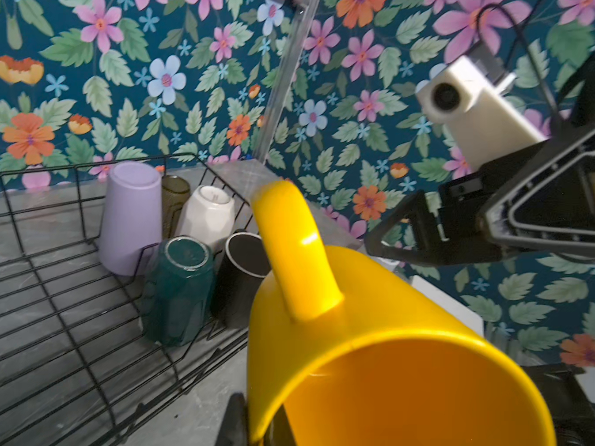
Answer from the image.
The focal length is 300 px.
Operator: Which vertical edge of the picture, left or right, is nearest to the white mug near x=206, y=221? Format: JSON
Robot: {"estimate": "left"}
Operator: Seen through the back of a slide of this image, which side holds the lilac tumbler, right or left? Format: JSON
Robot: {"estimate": "right"}
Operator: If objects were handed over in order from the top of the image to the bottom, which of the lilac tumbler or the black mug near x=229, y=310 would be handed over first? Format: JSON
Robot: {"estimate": "the lilac tumbler"}
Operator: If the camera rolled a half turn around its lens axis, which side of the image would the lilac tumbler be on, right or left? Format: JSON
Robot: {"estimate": "right"}
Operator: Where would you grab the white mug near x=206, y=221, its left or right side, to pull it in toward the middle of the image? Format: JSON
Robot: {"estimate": "right"}
